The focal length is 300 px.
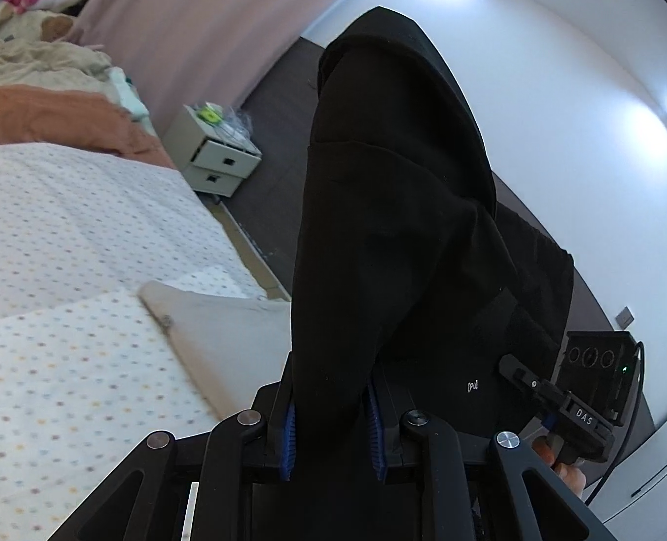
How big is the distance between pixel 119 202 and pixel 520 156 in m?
1.523

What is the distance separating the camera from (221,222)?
164.4 cm

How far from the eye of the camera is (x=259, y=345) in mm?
493

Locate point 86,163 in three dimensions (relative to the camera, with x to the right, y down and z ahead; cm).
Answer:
(-57.0, -25.8, 49.9)

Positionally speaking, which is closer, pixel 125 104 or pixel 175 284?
pixel 175 284

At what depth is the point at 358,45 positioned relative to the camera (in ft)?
0.260

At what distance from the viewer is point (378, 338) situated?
0.305ft

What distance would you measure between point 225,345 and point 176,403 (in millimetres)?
122

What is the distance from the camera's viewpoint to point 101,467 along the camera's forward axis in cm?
20.3

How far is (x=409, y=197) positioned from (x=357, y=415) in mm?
72

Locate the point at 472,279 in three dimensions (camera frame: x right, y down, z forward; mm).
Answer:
(59, 3, 120)

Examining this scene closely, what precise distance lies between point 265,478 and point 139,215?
647mm

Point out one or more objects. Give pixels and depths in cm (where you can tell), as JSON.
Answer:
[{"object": "black garment", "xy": [392, 245], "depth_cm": 9.1}, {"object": "bed", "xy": [47, 215]}]

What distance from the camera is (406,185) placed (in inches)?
3.56

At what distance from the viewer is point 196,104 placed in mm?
1419

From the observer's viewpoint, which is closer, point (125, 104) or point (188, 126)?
point (125, 104)

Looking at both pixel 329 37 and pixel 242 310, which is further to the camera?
pixel 329 37

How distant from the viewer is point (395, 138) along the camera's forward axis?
90mm
